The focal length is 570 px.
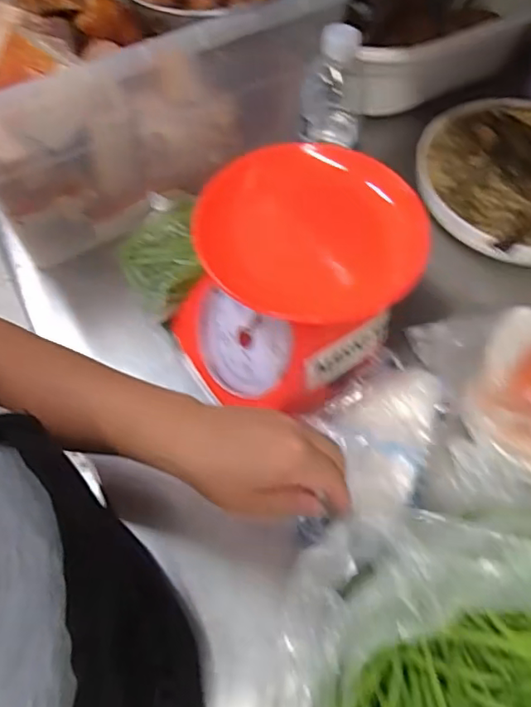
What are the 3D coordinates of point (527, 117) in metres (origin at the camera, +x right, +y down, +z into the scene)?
(0.303, -0.275, 0.646)

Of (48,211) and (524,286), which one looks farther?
(524,286)

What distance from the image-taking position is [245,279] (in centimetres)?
46.4

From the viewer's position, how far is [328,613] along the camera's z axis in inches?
14.21

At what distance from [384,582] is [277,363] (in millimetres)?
178

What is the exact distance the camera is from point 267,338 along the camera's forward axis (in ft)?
1.552

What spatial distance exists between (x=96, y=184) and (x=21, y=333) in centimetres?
19.7

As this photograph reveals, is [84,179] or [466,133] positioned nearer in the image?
[84,179]

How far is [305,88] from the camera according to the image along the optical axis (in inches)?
21.25

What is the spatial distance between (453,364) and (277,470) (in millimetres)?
240

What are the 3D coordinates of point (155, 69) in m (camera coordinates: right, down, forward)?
(-0.095, -0.246, 0.473)

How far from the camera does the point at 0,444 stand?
0.252 metres

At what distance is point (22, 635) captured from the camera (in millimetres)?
217

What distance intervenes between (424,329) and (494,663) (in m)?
0.267

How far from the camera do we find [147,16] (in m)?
0.481

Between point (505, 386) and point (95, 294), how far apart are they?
426mm

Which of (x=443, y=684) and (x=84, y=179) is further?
(x=84, y=179)

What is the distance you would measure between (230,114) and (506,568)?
442 mm

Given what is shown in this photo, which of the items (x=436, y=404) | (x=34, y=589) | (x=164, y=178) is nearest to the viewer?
(x=34, y=589)

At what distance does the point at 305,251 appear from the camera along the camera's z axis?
44.9 centimetres

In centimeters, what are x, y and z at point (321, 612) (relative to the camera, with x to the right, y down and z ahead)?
(3.4, 15.5, 36.4)

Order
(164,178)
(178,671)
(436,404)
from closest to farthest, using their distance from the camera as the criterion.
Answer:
(178,671)
(436,404)
(164,178)

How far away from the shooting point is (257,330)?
0.478 m
